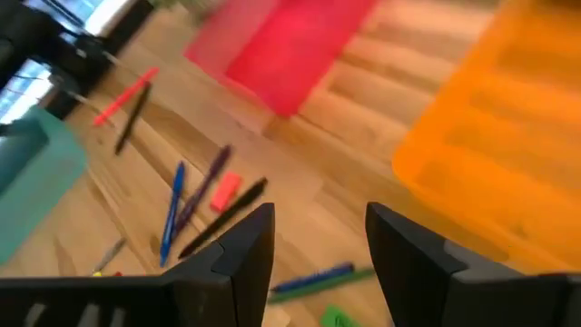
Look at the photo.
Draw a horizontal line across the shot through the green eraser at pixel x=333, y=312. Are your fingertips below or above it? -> above
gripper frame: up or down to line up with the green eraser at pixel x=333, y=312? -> down
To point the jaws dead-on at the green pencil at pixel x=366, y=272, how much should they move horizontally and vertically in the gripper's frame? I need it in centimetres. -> 5.4 centimetres to the right / 13.2 centimetres down
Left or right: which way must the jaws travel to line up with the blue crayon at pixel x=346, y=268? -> right
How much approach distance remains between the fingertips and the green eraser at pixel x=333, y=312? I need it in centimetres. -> about 10.7 centimetres
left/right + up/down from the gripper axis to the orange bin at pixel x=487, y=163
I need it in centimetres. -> 16.3 centimetres to the right / 3.6 centimetres down
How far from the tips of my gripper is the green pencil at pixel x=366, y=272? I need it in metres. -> about 0.188 metres
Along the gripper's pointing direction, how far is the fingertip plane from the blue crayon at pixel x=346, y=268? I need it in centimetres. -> about 12.9 centimetres
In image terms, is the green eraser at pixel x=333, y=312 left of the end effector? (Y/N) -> N
